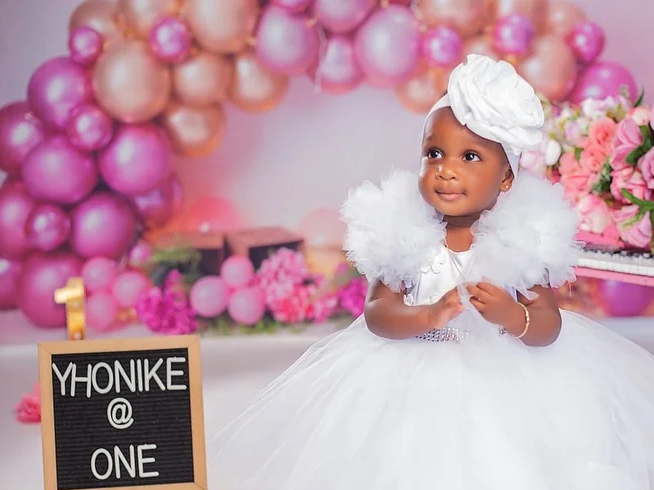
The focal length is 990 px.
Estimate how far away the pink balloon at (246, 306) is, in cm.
634.4
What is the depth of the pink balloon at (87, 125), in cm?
604.3
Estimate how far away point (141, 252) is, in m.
6.352
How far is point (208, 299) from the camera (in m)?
6.316
